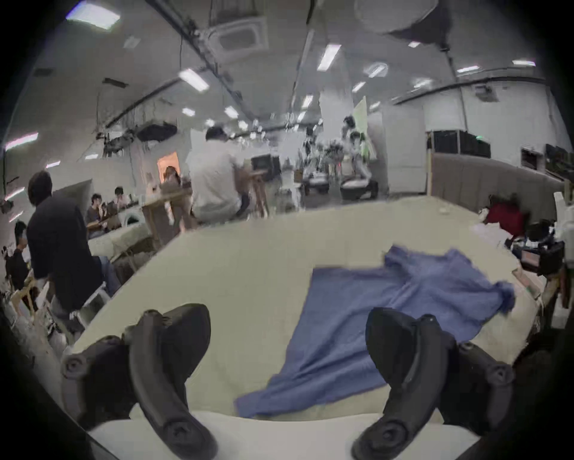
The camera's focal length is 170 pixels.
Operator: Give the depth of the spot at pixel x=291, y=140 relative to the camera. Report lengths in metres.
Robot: About 7.186 metres.
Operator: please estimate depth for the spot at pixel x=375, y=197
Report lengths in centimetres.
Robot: About 285.3 centimetres.
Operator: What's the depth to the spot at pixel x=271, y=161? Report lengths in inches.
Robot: About 289.2 inches.
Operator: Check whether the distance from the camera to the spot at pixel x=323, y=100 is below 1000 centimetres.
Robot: Yes.
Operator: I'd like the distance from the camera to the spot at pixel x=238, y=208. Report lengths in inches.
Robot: About 57.3 inches.
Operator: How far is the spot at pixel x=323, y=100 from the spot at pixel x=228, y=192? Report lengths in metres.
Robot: About 5.653 metres.
